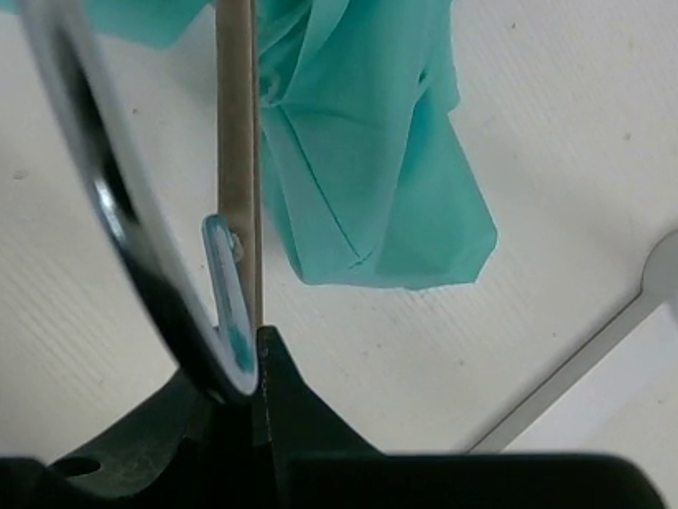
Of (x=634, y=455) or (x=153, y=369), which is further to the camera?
(x=634, y=455)

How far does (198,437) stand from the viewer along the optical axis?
83mm

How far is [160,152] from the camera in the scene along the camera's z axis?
0.297 meters

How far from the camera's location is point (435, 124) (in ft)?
1.036

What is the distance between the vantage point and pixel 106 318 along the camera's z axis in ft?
0.997

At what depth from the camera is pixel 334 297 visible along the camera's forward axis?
0.331 m

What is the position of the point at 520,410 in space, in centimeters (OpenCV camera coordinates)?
(9.9, 8.6, 36.8)

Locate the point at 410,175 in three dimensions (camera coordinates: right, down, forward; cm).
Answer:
(3.3, -3.7, 31.0)

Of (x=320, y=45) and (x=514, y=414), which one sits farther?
(x=514, y=414)

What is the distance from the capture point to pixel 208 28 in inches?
11.55

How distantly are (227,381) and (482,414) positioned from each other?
301 millimetres

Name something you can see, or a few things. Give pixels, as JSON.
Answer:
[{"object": "grey hanger", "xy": [236, 104]}]

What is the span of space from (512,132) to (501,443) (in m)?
0.165

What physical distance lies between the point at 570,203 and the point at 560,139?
0.034m

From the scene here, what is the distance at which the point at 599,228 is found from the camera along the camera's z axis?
0.365 meters

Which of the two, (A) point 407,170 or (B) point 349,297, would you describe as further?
(B) point 349,297

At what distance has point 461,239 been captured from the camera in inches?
12.83

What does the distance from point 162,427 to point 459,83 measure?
28.0 cm
